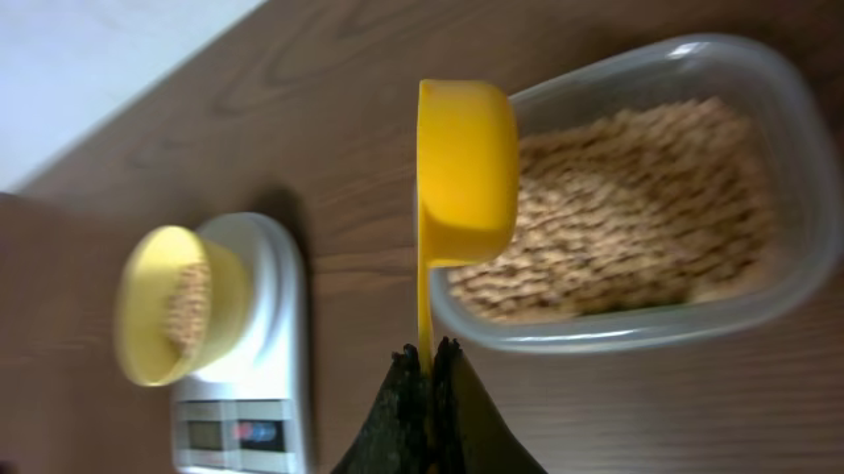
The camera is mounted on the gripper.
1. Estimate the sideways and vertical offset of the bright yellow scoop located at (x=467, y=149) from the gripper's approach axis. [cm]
right by 1.3 cm / up by 4.5 cm
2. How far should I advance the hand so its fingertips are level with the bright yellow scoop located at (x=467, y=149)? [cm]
4.0 cm
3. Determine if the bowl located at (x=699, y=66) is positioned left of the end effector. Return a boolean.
false
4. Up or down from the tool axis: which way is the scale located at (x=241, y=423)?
down
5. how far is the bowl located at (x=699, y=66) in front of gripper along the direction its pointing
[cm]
11.5 cm
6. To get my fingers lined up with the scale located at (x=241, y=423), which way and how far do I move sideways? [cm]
left by 14.3 cm
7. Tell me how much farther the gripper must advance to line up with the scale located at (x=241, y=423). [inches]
6.9 in
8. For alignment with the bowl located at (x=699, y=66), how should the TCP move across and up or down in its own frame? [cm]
right by 11.4 cm / up by 6.2 cm
